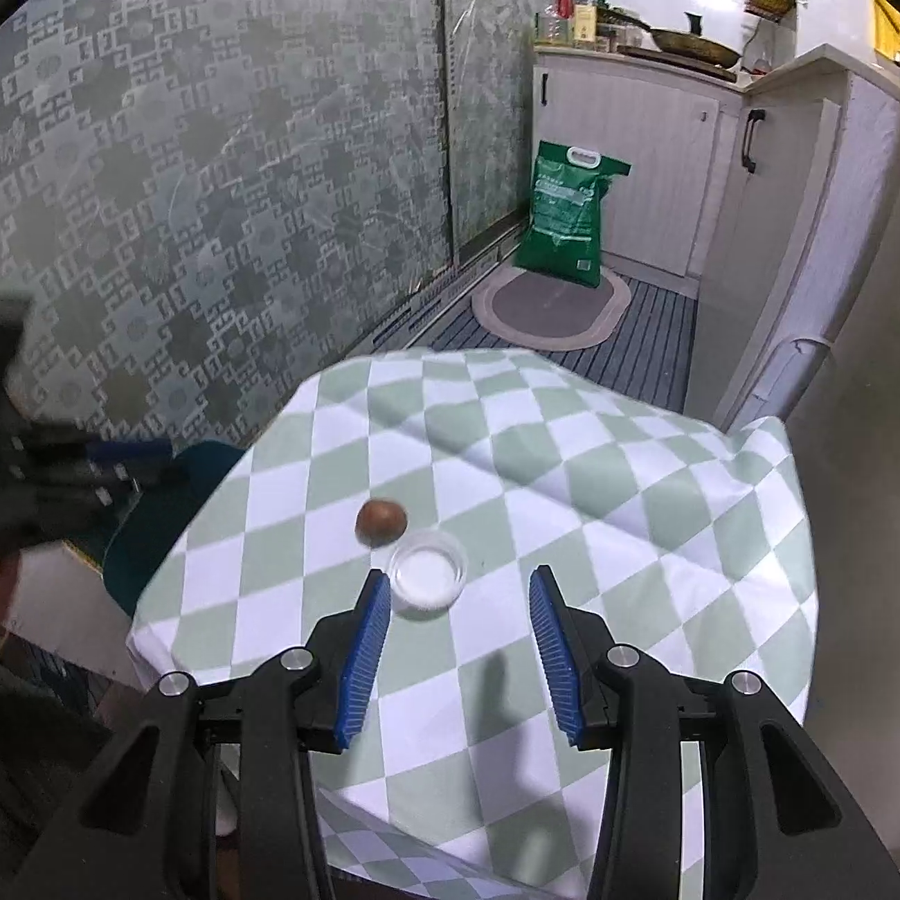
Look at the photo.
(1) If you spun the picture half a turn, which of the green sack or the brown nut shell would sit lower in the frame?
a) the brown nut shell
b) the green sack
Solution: b) the green sack
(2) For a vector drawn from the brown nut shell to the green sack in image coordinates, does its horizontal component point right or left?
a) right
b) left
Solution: a) right
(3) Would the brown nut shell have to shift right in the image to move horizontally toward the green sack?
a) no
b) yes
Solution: b) yes
